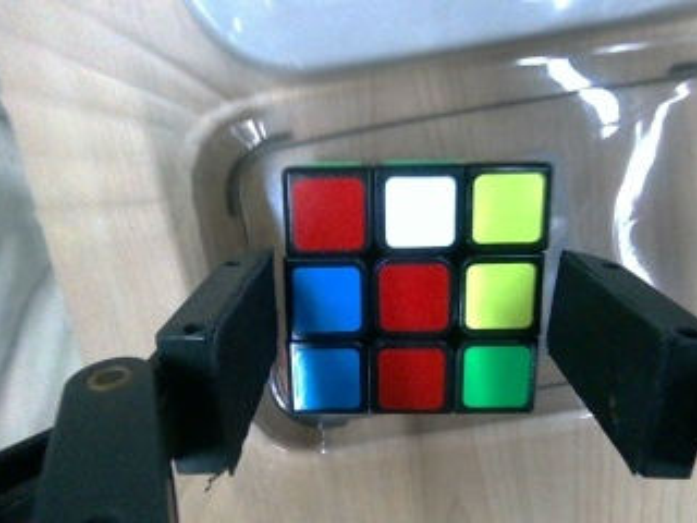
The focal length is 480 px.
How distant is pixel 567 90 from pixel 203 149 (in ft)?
0.386

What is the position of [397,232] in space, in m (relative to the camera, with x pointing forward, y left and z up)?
(0.084, -0.009, 0.005)

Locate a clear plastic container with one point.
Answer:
[671, 164]

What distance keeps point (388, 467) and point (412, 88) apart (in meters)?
0.135

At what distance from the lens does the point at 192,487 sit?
0.590ft

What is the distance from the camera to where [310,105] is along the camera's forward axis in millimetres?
150

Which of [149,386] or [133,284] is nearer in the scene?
[149,386]

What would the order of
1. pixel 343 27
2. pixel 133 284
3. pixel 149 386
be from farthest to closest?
pixel 133 284, pixel 343 27, pixel 149 386

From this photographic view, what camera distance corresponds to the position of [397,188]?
8.2cm

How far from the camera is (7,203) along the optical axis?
164 millimetres

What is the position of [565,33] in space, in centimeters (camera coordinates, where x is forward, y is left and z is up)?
(14.3, -6.7, 7.1)

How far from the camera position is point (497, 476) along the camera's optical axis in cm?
17.7

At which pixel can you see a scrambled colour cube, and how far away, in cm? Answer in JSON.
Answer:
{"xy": [412, 290], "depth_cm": 8.5}

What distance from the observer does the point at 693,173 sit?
0.151 m

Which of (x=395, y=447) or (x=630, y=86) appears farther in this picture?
(x=395, y=447)

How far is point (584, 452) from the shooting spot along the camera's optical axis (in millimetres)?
174

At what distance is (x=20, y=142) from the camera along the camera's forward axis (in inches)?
6.16

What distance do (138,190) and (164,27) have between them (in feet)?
0.169

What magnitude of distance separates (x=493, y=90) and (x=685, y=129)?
0.212 ft
